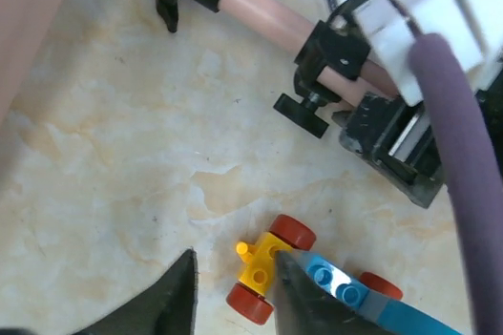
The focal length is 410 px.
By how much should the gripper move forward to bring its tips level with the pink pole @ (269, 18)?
Around 0.138 meters to go.
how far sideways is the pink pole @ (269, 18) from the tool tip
Roughly 0.018 meters to the right.
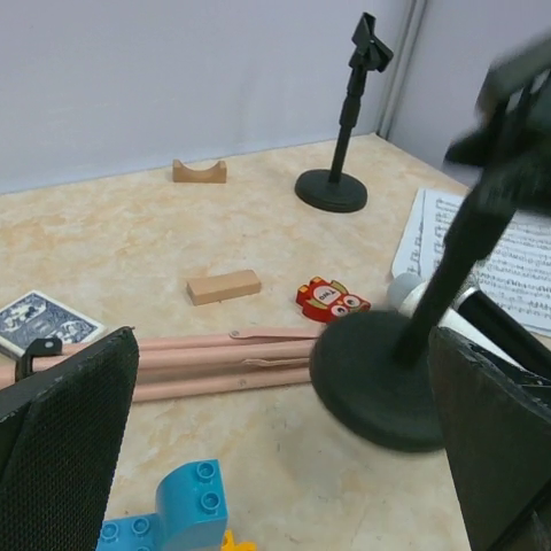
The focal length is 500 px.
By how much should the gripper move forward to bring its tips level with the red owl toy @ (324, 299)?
Around 0.238 meters to go.
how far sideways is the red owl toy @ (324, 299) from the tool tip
Roughly 0.042 meters to the right.
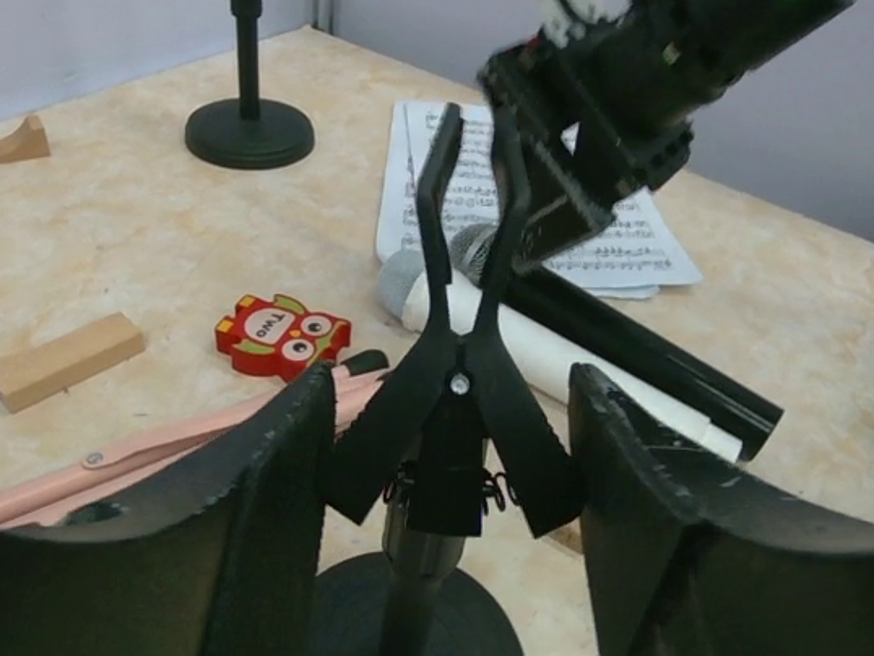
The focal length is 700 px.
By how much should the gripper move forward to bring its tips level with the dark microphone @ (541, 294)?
Around 0.206 meters to go.
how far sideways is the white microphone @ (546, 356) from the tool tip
Roughly 0.054 meters to the right.
